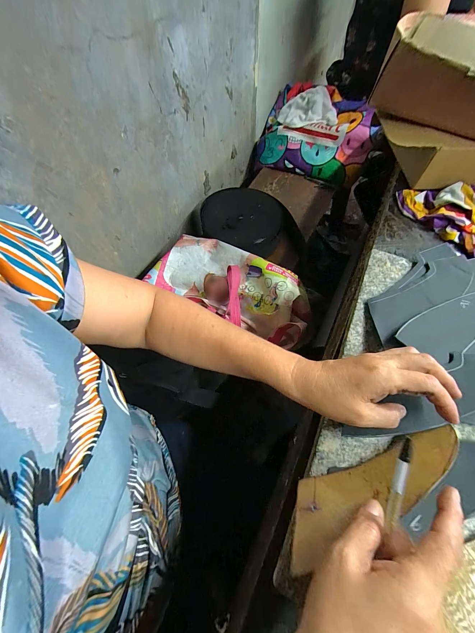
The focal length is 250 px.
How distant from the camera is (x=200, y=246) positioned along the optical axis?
0.597m

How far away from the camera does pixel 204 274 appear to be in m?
0.578

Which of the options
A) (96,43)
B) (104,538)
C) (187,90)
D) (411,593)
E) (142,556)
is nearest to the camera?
(411,593)

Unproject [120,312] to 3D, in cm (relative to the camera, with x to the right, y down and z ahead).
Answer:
(-12.4, -0.4, 26.5)

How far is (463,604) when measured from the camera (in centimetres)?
19.8

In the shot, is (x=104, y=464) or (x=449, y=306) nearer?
(x=104, y=464)

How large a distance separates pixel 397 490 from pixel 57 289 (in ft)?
0.990

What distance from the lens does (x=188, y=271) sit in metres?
0.585

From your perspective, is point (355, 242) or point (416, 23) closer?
point (416, 23)

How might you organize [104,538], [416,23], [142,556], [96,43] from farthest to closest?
[416,23], [96,43], [142,556], [104,538]

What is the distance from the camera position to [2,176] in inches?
13.31

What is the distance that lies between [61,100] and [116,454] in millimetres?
476

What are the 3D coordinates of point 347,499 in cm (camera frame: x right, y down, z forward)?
(9.8, 16.3, 22.2)

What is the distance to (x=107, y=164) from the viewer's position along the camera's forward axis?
1.492 feet

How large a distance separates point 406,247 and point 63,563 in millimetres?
552

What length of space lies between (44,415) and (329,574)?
0.237 meters

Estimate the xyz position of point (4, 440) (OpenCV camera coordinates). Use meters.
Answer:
(-0.163, 0.087, 0.175)

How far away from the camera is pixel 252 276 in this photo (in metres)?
0.548

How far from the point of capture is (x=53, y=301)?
203 mm

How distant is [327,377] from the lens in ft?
0.790

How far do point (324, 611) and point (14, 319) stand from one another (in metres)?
0.280

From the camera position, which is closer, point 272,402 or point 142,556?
point 142,556

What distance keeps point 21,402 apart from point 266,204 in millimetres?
672
